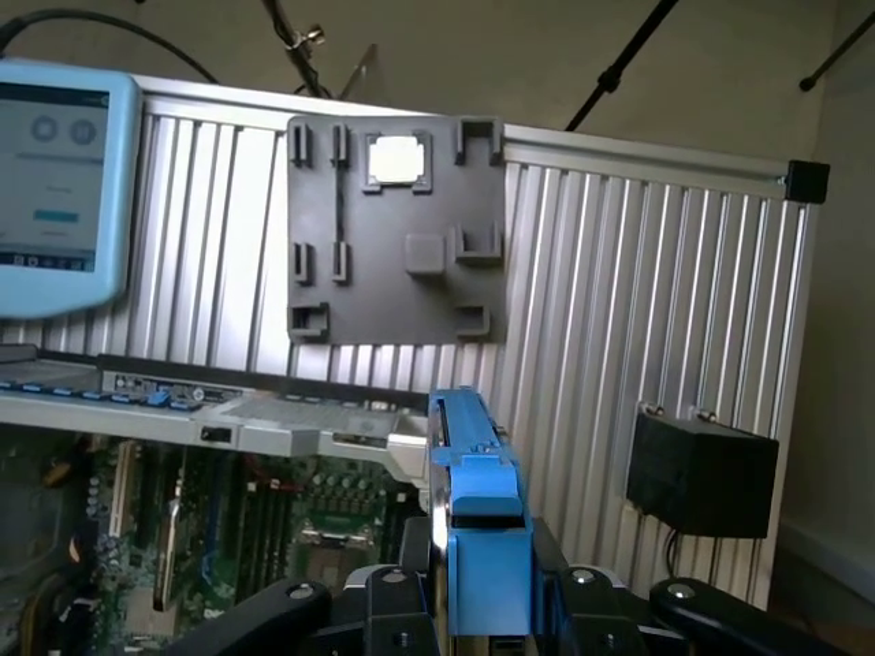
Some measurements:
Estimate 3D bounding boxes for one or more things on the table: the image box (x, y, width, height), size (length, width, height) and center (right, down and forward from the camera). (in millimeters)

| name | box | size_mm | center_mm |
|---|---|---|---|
| black box | [626, 413, 153, 125] | [92, 88, 104] | [228, 125, 477] |
| dark gray plastic tray | [287, 116, 219, 228] | [216, 203, 144] | [-37, -94, 451] |

